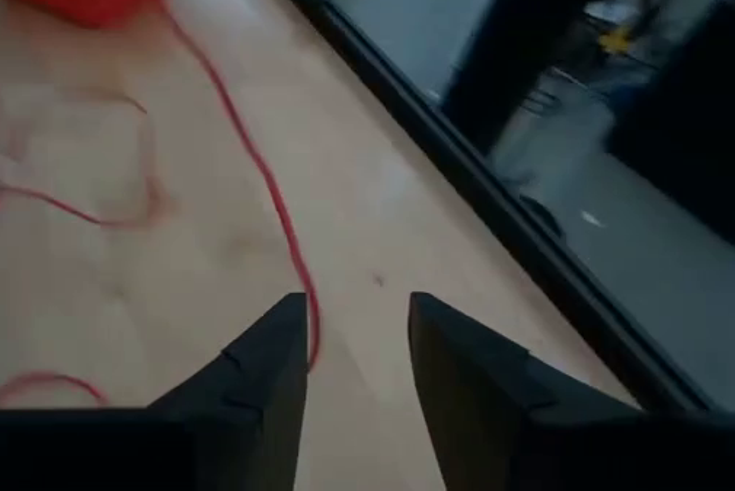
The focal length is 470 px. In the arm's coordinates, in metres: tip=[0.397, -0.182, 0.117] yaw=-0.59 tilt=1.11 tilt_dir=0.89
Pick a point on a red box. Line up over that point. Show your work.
Red box: pixel (95, 2)
Going straight down, the gripper lands at: (288, 462)
Offset right in the image ~ -0.156 m
Offset up in the image ~ 0.282 m
Image right, in the arm's axes = (cos(yaw), sin(yaw)) = (cos(-0.59), sin(-0.59)) = (0.831, -0.556)
Image up, in the arm's axes = (-sin(yaw), cos(yaw)) = (0.556, 0.831)
Move = offset right * image right + offset up * image up = -0.156 * (0.831, -0.556) + 0.282 * (0.556, 0.831) = (0.027, 0.321) m
Goal = tip + move = (0.397, -0.182) + (0.027, 0.321) = (0.424, 0.139) m
Distance to move = sqrt(0.027**2 + 0.321**2) = 0.322 m
Lined up to begin with (within 0.02 m)? 0.322 >= 0.02, so no
